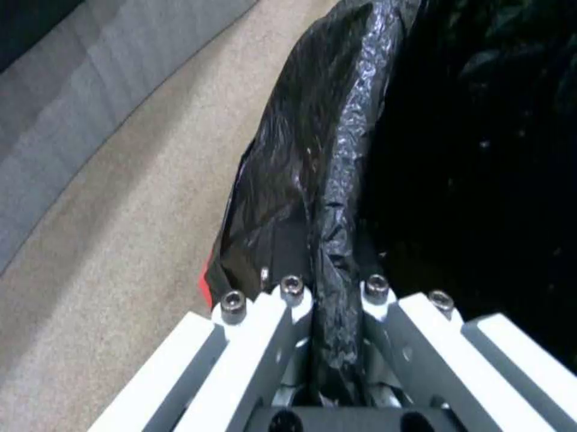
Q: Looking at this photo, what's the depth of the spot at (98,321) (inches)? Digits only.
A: 15.4
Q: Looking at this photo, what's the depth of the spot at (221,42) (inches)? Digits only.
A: 25.4
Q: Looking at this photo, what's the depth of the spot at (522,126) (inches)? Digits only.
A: 7.3
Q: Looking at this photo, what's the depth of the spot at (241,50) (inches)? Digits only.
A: 25.1
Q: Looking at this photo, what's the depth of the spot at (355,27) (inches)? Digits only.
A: 4.7
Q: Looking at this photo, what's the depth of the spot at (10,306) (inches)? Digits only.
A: 15.5
